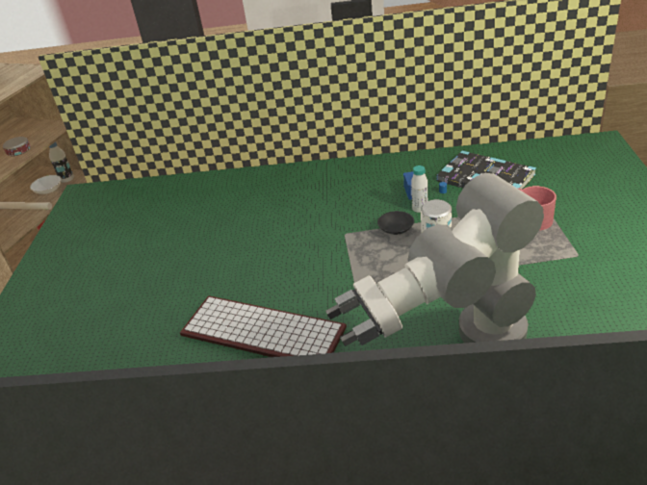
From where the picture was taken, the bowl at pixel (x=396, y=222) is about 1.7 meters away.
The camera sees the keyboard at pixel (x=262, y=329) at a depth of 1.4 meters.
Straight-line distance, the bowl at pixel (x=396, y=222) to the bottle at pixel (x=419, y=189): 0.1 meters.
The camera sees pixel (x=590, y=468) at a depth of 1.1 meters.
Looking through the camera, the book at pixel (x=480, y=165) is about 1.9 meters away.
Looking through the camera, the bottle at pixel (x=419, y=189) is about 1.7 meters away.
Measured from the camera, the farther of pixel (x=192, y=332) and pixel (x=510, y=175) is pixel (x=510, y=175).
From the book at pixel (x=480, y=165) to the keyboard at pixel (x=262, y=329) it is 0.9 meters.
